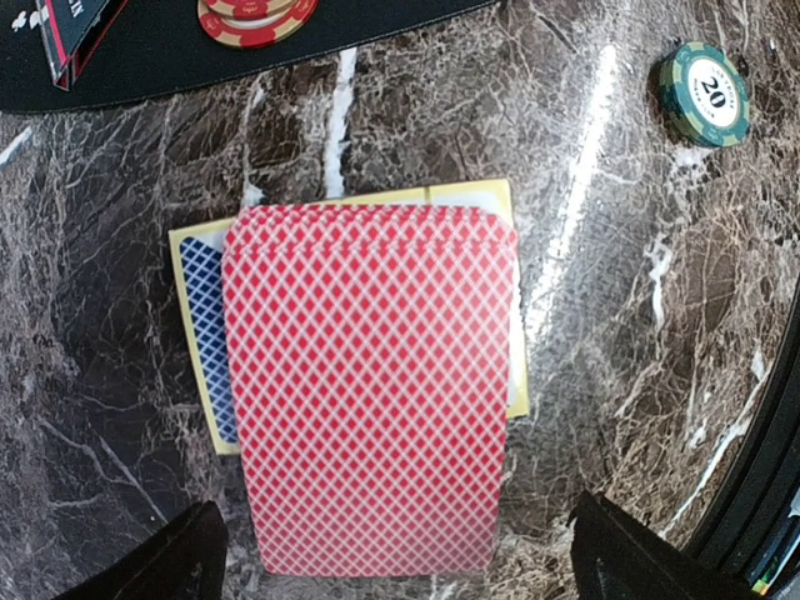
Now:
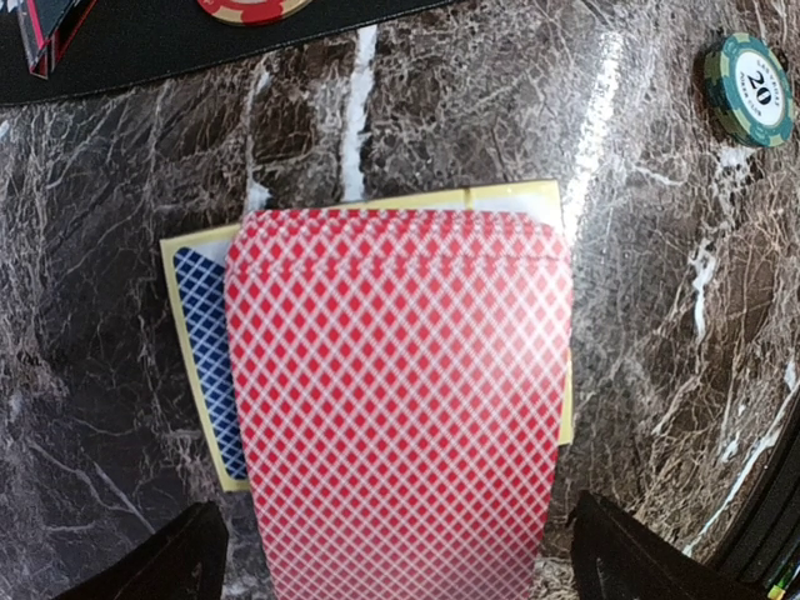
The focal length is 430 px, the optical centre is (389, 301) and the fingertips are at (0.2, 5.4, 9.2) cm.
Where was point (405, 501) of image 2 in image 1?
[380, 466]
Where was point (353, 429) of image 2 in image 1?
[335, 398]
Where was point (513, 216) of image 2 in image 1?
[465, 209]
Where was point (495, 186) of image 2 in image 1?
[451, 185]
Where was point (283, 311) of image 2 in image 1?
[269, 285]
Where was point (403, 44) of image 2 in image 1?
[378, 64]
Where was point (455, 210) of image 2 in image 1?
[416, 205]
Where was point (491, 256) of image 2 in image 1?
[441, 240]
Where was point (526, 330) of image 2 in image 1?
[472, 303]
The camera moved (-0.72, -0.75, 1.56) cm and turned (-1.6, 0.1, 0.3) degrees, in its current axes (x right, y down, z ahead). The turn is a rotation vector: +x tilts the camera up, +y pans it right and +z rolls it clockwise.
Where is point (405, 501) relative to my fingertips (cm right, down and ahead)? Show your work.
In image 1: (380, 466)
Lens distortion: too large to triangulate
Depth ~ 8.1 cm
Right of the camera ~ 0.3 cm
Down from the camera ~ 4.1 cm
Offset = (right, down, depth) - fingertips = (0.3, 4.1, 8.1) - (0.2, 5.4, 9.2) = (0.1, -1.3, -1.1) cm
If I closed now, would that point be between the fingertips? maybe
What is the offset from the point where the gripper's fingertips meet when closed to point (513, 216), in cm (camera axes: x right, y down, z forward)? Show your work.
In image 1: (465, 209)
Lens distortion: small
With the camera's turn undone = (465, 209) rotated by (1.6, -0.1, -0.3) degrees = (464, 196)
Shift in x = 464 - 513 = -49 px
Pixels from centre = 464 - 389 = 75 px
Depth = (focal length * move right - pixels from centre * move ahead) / shift = (430 * (-0.72) - 75 * 1.56) / (-49) = (-309.6 - 117) / (-49) = -426.6 / (-49) = 8.7 cm
Right of the camera = (x - centre x) * depth / focal length = (513 - 389) * 8.7 / 430 = 2.5 cm
Down from the camera = (y - centre y) * depth / focal length = (216 - 301) * 8.7 / 430 = -1.7 cm
Offset = (right, down, depth) - fingertips = (2.5, -1.7, 8.7) - (0.2, 5.4, 9.2) = (2.3, -7.1, -0.5) cm
If I closed now, would that point be between the fingertips? no
